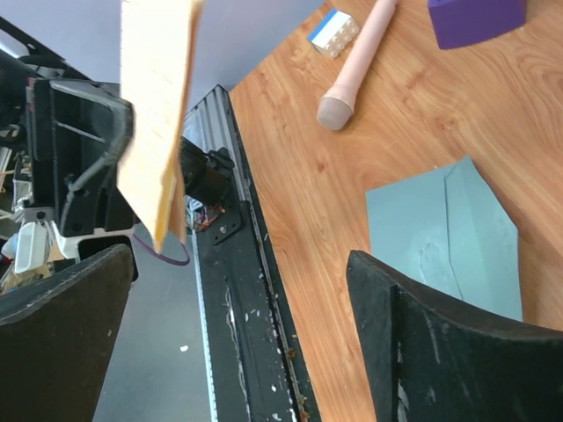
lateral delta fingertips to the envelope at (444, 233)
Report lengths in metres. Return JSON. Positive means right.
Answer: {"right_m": 0.20}
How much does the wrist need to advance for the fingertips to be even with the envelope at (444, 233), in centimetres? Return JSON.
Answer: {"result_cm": 15}
